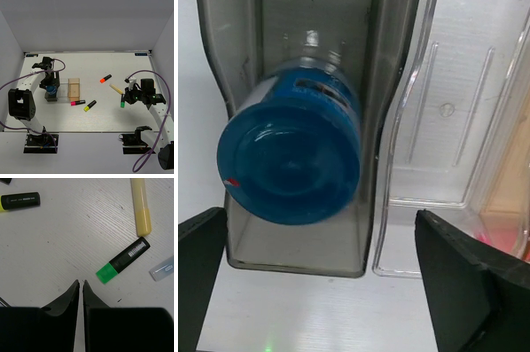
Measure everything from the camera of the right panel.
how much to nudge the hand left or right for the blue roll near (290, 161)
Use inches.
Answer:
0.5 inches to the left
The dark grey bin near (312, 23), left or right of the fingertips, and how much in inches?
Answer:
0.2 inches to the left
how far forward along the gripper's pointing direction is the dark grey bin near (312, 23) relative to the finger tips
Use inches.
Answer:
4.0 inches
